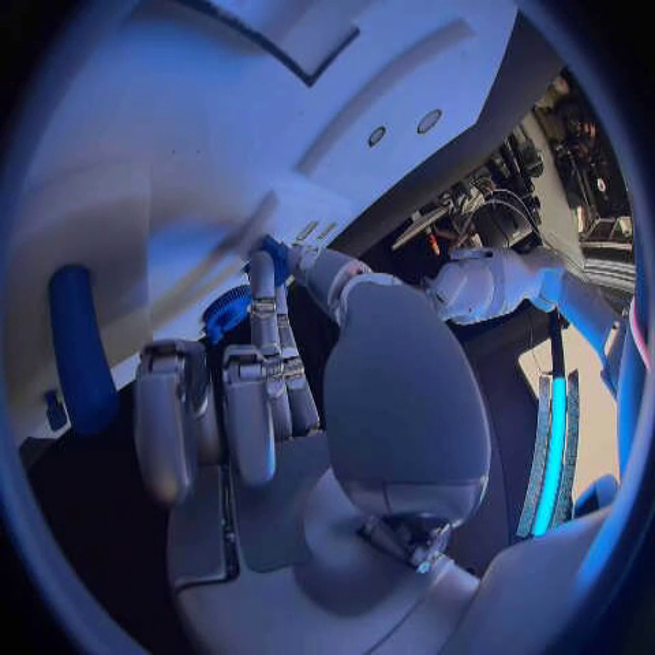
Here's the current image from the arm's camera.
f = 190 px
Input: What's the distance to the spot at (261,201) from the camera position, in metres? Just the number.
Output: 0.093
Input: Between the spot at (231,287) and the spot at (243,165), what's the distance, in metres? Just the number.
Output: 0.117
Input: Report the depth value at the spot at (183,322). (Unit: metres) Just the number.
Output: 0.146
Input: How much distance separates the camera from the spot at (270,183), in metres? Just the number.
Output: 0.085
